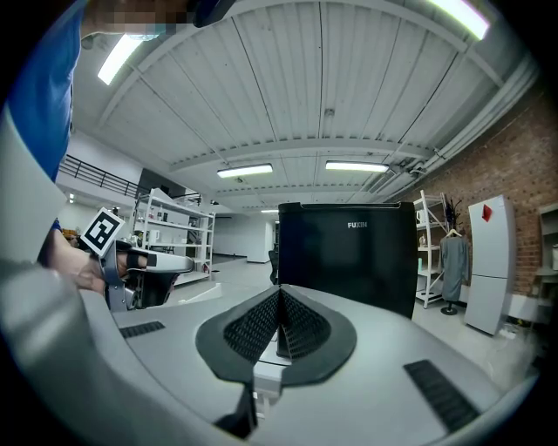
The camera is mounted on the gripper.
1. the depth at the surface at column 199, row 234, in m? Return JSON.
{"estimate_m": 3.649}
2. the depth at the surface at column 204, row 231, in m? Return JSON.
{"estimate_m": 3.621}
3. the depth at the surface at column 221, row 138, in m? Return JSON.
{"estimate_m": 2.003}
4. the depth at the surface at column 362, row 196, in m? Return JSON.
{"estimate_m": 4.069}
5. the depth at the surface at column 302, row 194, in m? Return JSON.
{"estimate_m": 4.513}
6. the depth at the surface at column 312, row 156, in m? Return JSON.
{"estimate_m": 2.529}
